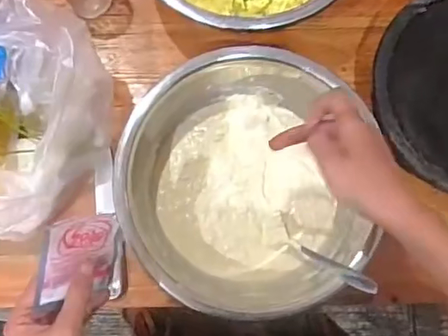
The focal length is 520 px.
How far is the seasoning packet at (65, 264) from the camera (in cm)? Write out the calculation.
Edges: (58, 222), (57, 311)
Physical size: about 7.4 cm
Size in pixels = sqrt((58 - 57)^2 + (311 - 222)^2) = 89 px
Depth = focal length * physical size / size in pixels = 520 * 7.4 / 89 = 43.2 cm
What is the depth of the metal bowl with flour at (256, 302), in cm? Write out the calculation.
Edges: (247, 46), (247, 319)
Physical size: about 29.7 cm
Size in pixels = 319 - 46 = 273 px
Depth = focal length * physical size / size in pixels = 520 * 29.7 / 273 = 56.6 cm
